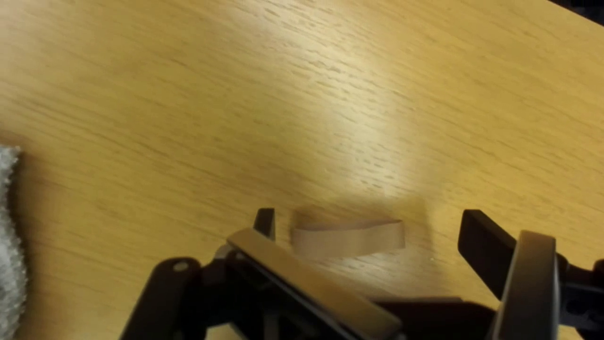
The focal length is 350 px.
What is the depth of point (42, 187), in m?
0.159
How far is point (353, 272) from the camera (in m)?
0.182
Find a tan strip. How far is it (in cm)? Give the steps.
Position in the image: (364, 237)
Endpoints: (291, 243), (404, 235)
Span in pixels = sqrt((404 - 291)**2 + (243 - 235)**2) = 113 px
True span ~ 5.5 cm
Distance from the camera = focal length * true span / span in pixels = 350 * 5.5 / 113 = 17.0 cm
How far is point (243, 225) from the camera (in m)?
0.173
